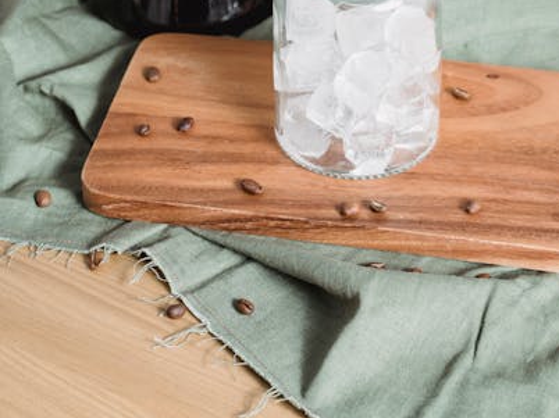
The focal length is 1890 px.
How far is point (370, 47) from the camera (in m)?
1.008
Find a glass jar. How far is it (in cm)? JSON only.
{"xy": [356, 36], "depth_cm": 100.4}
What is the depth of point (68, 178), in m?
1.047
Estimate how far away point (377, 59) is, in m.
1.002
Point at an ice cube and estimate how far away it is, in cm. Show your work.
Position in the image: (413, 36)
Edges: (397, 9), (431, 70)
Span in pixels = sqrt((431 - 397)**2 + (70 - 9)**2) = 70 px
Physical span ~ 3.8 cm
Distance from the camera = focal length * physical span / span in pixels = 1890 * 3.8 / 70 = 102.6 cm
